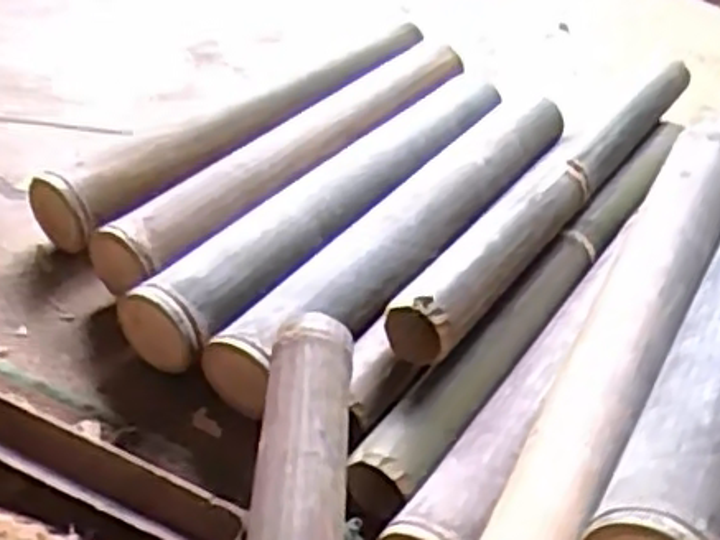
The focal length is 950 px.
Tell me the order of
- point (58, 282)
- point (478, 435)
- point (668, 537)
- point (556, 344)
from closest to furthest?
point (668, 537), point (478, 435), point (556, 344), point (58, 282)

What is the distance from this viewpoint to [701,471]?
1.740 feet

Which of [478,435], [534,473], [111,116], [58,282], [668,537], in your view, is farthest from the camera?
[111,116]

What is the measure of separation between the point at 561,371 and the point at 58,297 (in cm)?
44.3

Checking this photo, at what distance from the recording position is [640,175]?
1.026 metres

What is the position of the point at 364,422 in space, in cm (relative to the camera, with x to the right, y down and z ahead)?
(0.4, 11.5, 72.2)

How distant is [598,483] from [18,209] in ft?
2.147

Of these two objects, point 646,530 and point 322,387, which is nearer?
point 646,530

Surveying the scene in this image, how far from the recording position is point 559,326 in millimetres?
790

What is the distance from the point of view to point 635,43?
139.7cm

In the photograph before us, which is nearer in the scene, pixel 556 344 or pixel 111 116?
pixel 556 344

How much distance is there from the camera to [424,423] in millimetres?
713

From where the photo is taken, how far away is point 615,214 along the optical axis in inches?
38.41

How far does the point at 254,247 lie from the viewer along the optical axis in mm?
818

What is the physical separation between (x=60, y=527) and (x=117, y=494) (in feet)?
0.147

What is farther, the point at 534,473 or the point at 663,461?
the point at 534,473

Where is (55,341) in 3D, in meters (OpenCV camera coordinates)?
(-0.261, 0.061, 0.818)

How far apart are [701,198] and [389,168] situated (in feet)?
1.001

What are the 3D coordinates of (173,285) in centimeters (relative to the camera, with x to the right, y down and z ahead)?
(-14.8, 1.2, 75.9)

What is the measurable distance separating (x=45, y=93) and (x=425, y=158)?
0.467 meters

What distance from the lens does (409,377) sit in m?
0.754

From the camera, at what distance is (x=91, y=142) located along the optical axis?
1.087 meters

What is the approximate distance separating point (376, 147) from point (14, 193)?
374mm
